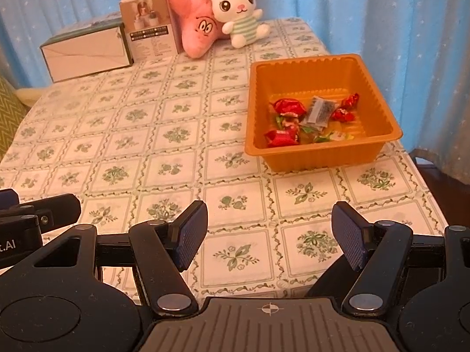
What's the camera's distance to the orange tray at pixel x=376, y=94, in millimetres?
The orange tray at pixel x=376, y=94 has a depth from the camera of 512 millimetres.
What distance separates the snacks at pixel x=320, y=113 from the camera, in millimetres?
The snacks at pixel x=320, y=113 is at a depth of 555 millimetres.
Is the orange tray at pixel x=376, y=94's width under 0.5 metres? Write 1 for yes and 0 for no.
1
